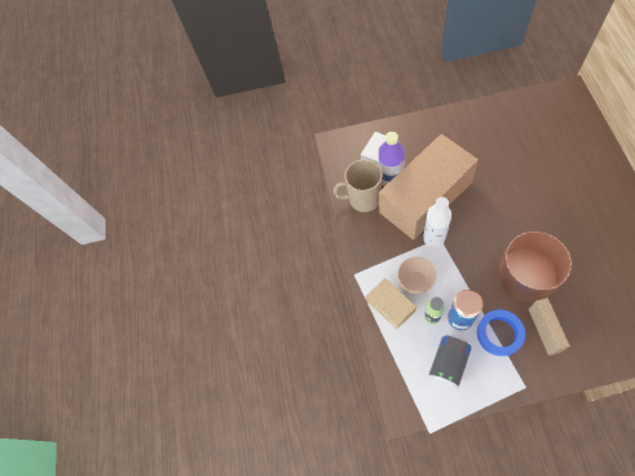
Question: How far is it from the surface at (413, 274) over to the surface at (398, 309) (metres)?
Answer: 0.12

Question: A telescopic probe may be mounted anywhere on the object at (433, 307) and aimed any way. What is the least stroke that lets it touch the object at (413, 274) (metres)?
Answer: 0.03

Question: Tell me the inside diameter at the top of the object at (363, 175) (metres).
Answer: 0.09

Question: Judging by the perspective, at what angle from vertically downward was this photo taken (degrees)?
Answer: 28

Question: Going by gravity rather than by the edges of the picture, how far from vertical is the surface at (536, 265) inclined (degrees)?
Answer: 90

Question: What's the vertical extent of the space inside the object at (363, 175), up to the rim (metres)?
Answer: 0.11

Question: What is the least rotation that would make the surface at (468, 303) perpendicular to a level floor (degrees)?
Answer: 90

